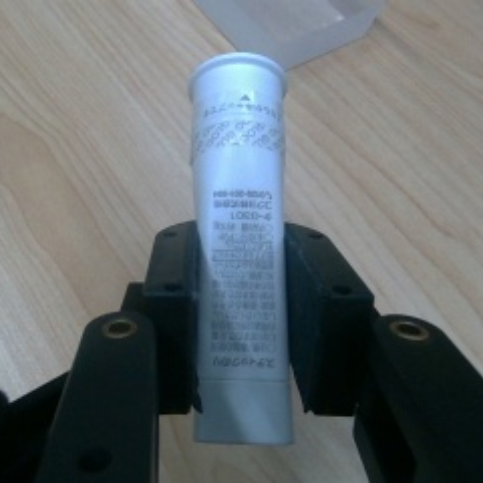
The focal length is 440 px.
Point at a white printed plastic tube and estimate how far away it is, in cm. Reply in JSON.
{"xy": [238, 85], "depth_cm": 11.1}
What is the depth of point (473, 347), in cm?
16.0
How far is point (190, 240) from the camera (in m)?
0.095
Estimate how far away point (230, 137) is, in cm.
10.5
